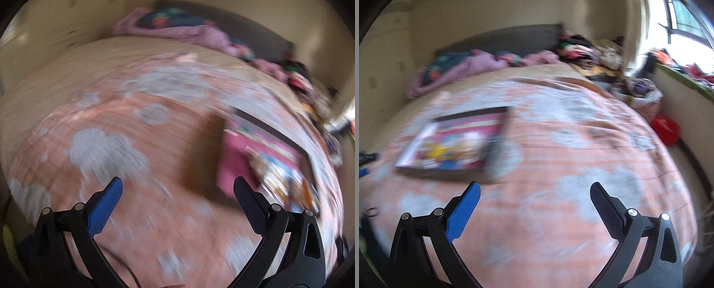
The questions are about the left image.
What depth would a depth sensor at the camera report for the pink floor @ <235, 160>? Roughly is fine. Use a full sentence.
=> Measured from the camera, the pink floor @ <235, 160> is 0.24 meters away.
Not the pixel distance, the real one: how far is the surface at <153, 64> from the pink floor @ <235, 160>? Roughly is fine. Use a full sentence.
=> The actual distance between the surface at <153, 64> and the pink floor @ <235, 160> is close to 0.46 meters.
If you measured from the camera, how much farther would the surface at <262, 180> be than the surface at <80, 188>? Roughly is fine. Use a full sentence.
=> Relative to the camera, the surface at <262, 180> is deeper than the surface at <80, 188> by 0.05 meters.
